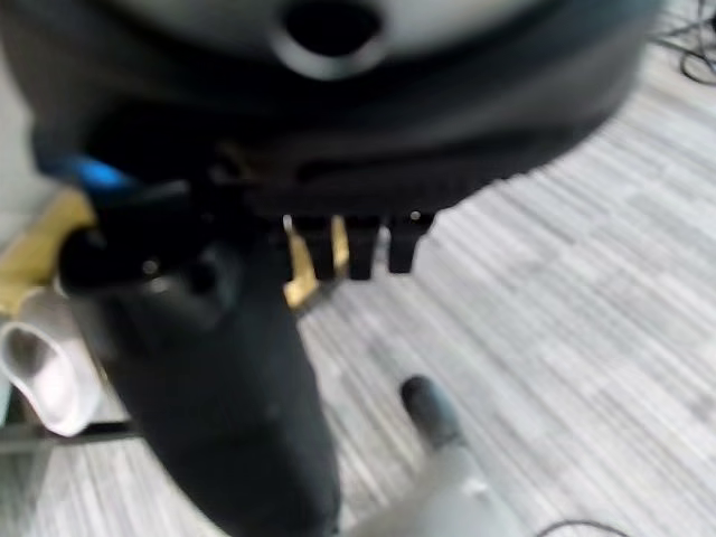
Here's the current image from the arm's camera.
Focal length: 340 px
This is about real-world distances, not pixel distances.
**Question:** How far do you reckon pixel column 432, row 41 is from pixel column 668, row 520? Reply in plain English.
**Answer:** Measured point to point, pixel column 432, row 41 and pixel column 668, row 520 are 0.63 metres apart.

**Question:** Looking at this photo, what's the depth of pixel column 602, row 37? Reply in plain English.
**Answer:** The camera sees pixel column 602, row 37 at a depth of 0.04 metres.

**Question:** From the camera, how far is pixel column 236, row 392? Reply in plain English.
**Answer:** Measured from the camera, pixel column 236, row 392 is 0.06 metres away.

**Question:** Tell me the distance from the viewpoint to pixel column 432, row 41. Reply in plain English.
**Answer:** The distance between the lens and pixel column 432, row 41 is 0.04 metres.

